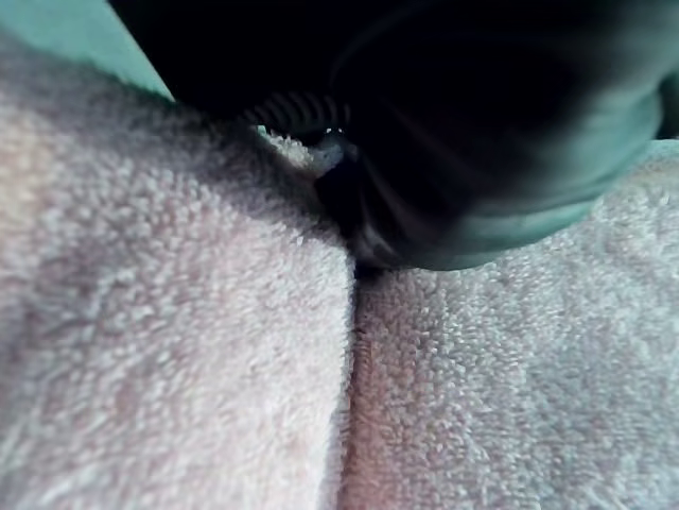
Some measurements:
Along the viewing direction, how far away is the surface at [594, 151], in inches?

2.1 in

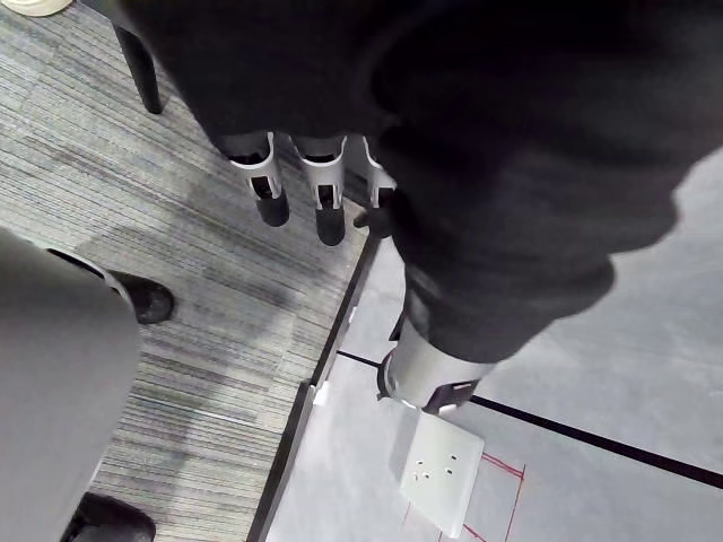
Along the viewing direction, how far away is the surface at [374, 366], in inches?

20.6 in

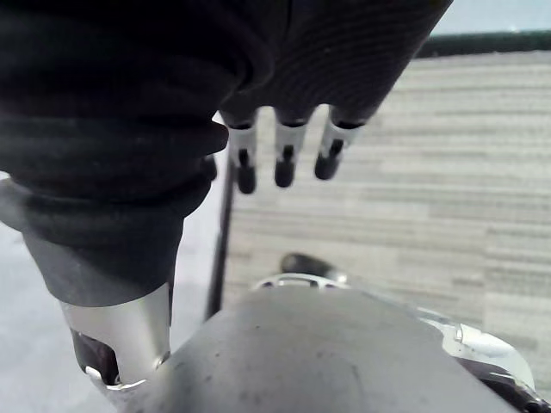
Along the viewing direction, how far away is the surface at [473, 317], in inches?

20.8 in

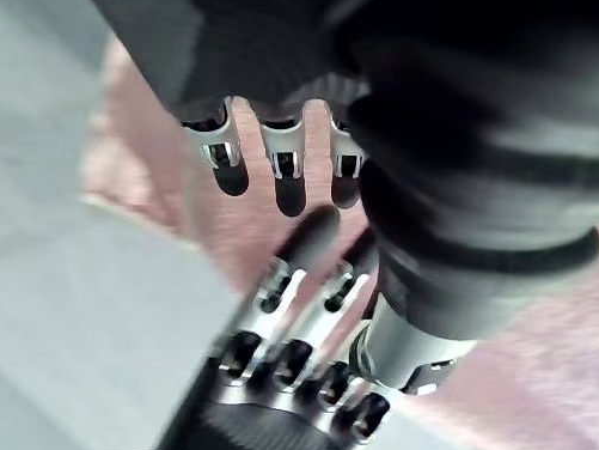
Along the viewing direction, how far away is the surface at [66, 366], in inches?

25.9 in

